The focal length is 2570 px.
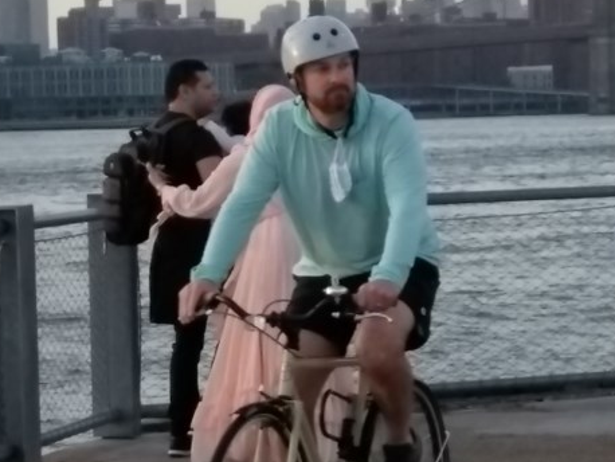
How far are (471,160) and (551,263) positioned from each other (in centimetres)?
6618

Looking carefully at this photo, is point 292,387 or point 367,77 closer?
point 292,387

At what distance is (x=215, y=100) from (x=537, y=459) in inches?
79.7

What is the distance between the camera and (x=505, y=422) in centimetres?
1118

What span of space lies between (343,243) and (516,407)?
541 centimetres

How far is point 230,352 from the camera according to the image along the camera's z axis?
9621 millimetres

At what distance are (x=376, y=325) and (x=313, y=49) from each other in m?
0.70

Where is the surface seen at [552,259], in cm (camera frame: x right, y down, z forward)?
(128, 15, 1340)

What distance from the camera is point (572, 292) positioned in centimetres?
1374

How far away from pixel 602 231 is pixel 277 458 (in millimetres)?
7609

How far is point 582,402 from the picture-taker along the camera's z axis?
11989 mm

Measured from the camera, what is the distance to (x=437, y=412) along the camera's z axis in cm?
698

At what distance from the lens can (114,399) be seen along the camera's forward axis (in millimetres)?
10980

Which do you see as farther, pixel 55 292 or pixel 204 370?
pixel 204 370

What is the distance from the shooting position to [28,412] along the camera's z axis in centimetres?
965

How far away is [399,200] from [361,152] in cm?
22

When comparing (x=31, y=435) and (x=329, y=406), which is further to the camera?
(x=31, y=435)

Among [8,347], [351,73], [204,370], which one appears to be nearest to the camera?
[351,73]

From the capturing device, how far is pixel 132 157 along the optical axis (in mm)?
10104

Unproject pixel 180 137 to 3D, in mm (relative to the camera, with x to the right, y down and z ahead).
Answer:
(-498, -366, 10104)

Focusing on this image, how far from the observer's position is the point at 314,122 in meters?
6.44

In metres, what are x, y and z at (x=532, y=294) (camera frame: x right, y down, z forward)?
(1.18, 0.33, 13.43)

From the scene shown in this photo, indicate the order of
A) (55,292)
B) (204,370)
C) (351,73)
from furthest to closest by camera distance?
(204,370) → (55,292) → (351,73)
